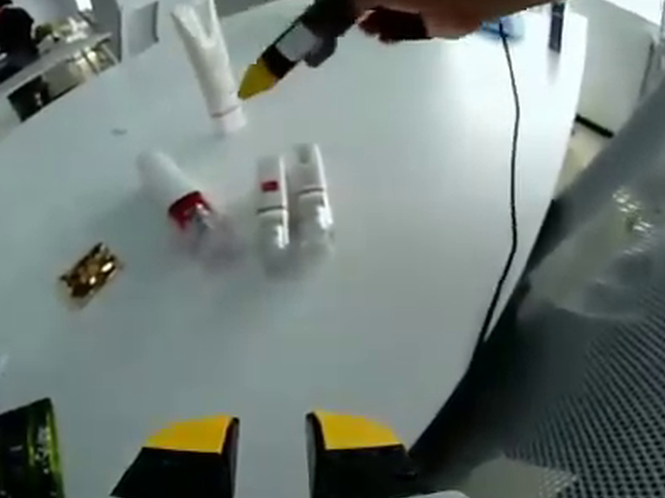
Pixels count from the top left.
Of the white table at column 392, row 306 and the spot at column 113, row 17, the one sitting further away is the spot at column 113, row 17.
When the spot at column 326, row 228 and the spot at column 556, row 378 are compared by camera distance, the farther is the spot at column 326, row 228.
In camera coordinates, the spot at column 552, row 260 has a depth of 27 cm.
